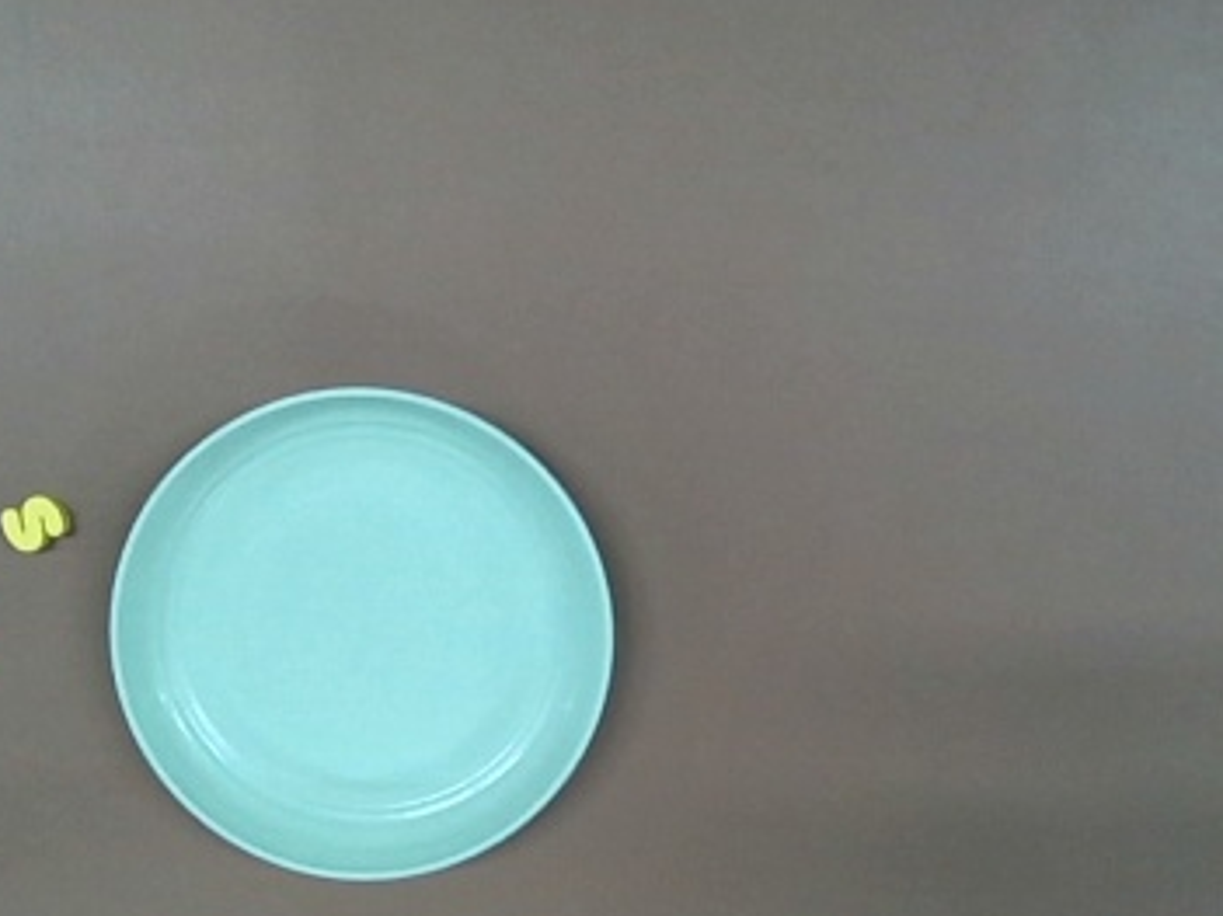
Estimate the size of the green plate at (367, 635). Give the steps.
True size ≈ 19.9 cm
Opposite edges: (109, 633), (614, 633)
Size in the image = 614 − 109 = 505 px
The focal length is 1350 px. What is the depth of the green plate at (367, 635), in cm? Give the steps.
Distance from the camera = focal length × true size ÷ size in the image = 1350 × 19.9 ÷ 505 = 53.2 cm
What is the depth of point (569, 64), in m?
0.52
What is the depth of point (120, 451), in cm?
54.9
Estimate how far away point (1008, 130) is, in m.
0.53
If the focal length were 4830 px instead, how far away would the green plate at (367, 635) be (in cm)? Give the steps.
Distance from the camera = focal length × true size ÷ size in the image = 4830 × 19.9 ÷ 505 = 190.3 cm
